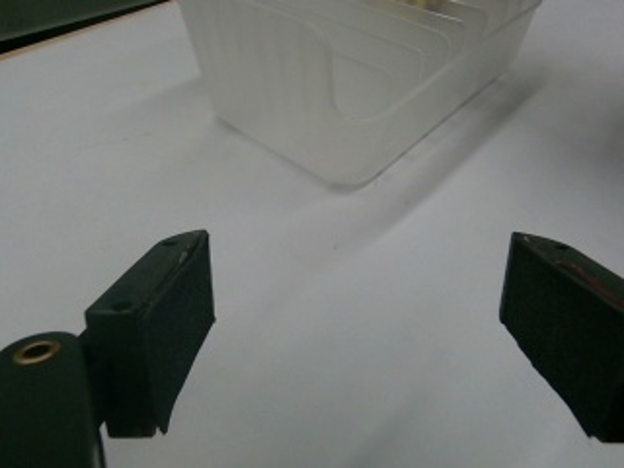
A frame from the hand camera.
<question>how far is the surface at x=114, y=379 from the surface at x=233, y=416 in real life
(in cm)</question>
<answer>roughly 10.4 centimetres</answer>
<question>Depth reading at the surface at x=233, y=416, in cm?</question>
<answer>Close to 16.1 centimetres.</answer>
<question>How far into the scene is the surface at x=252, y=433, counting from the camera, in cm?</question>
<answer>It's about 15.7 centimetres away.</answer>
<question>which of the surface at x=8, y=41 and the surface at x=114, y=379 does the camera see from farther away</question>
<answer>The surface at x=8, y=41 is further away.</answer>
<question>What's the depth to the surface at x=30, y=158, in cm?</question>
<answer>Roughly 26.7 centimetres from the viewpoint.</answer>
<question>I'd like to know which is nearer the camera: the surface at x=139, y=377 or the surface at x=20, y=194.</question>
<answer>The surface at x=139, y=377.</answer>
